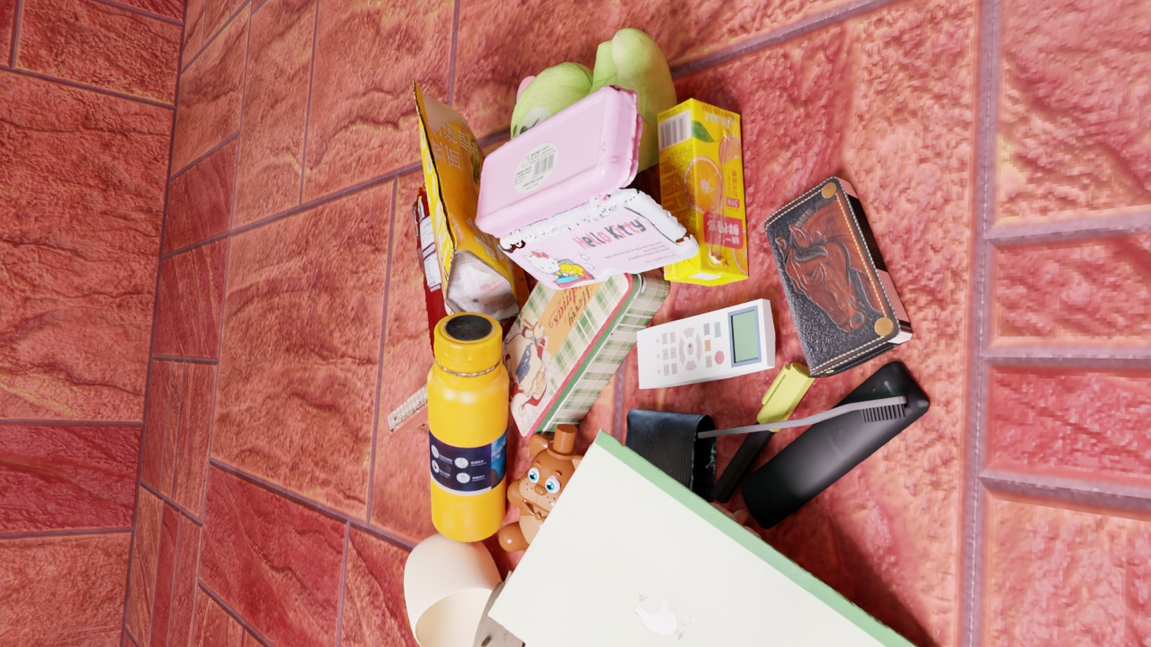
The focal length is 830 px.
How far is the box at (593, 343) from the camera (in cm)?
76.4
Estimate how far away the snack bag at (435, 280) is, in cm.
92.8
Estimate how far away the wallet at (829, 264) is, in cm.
56.2
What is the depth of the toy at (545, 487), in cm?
74.5
